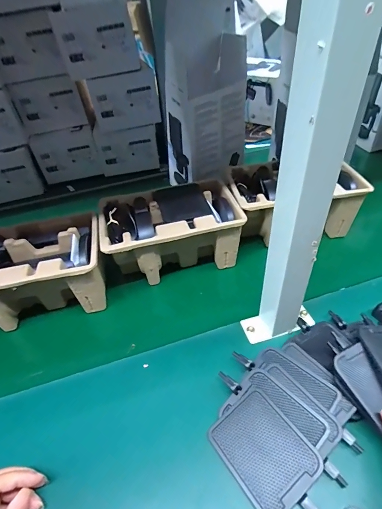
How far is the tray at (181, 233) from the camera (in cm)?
50.8
